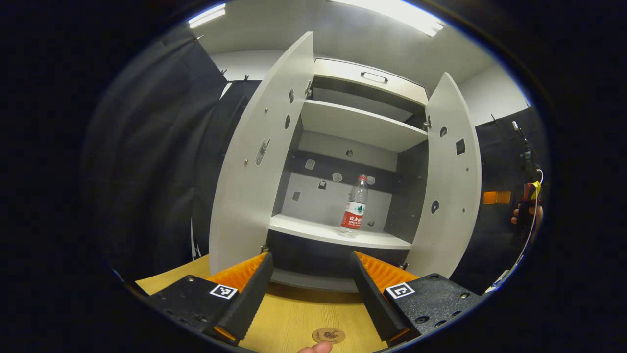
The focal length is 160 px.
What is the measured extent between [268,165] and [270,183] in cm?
5.2

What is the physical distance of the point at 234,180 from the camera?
0.582ft

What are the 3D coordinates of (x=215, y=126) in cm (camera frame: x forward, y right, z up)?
(85.1, -65.0, 39.5)

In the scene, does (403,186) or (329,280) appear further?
(403,186)

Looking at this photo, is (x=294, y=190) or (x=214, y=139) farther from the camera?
(x=214, y=139)

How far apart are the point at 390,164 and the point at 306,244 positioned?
574 mm

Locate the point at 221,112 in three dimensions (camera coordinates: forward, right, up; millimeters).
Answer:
(871, -634, 530)

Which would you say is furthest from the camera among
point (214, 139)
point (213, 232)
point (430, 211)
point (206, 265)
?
point (214, 139)

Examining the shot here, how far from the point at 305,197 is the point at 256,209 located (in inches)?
16.29

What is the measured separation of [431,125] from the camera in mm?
408

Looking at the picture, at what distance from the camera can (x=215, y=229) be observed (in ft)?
0.497

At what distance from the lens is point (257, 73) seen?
3.247 ft

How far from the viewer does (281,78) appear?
21.9cm

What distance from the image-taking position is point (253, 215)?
10.35 inches

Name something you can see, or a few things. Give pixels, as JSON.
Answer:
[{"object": "round sticker", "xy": [328, 335]}, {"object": "wooden table", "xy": [294, 313]}, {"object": "clear water bottle", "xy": [353, 206]}]

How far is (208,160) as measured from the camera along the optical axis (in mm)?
828

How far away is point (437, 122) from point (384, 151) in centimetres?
33.6

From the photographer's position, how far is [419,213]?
42.2 cm
